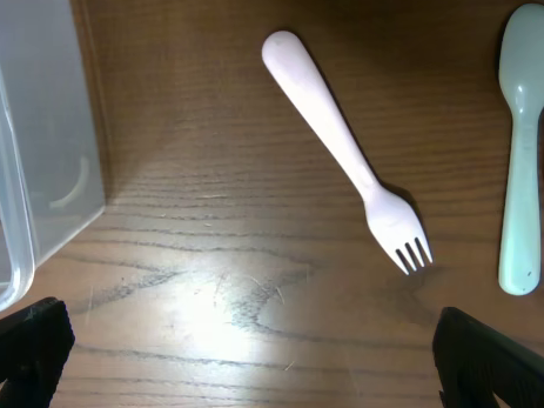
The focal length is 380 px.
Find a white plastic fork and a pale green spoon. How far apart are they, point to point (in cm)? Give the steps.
White plastic fork: at (395, 226), depth ≈ 21.7 cm
Pale green spoon: at (534, 66), depth ≈ 19.2 cm
Difference in the image plane ≈ 10.4 cm
Depth difference = 21.7 - 19.2 = 2.5 cm
Straight-line distance = √(difference in the image plane² + depth difference²) = √(10.4² + 2.5²) = 10.7 cm
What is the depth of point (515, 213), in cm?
21.4
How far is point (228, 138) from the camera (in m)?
0.220
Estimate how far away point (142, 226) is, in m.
0.236
